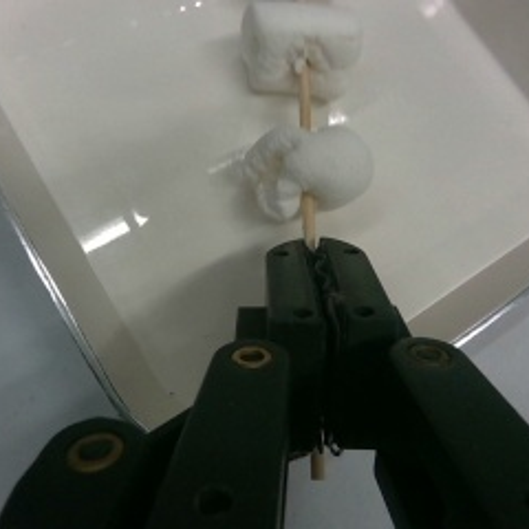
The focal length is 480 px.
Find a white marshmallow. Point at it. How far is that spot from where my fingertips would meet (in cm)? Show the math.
Where the fingertips would meet: pixel (307, 296), depth ≈ 11.4 cm
White marshmallow: pixel (294, 31), depth ≈ 10.1 cm
Forward = object depth - fingertip depth = 10.1 - 11.4 = -1.3 cm
Right of the fingertips ≈ -0.4 cm
Down from the fingertips ≈ -5.7 cm
Straight-line distance = √(forward² + right² + down²) = √((-1.3)² + (-0.4)² + (-5.7)²) = 5.9 cm
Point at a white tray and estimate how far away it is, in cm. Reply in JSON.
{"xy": [113, 115], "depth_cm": 12.6}
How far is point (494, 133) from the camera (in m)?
0.14
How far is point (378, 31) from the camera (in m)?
0.14
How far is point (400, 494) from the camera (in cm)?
7.0
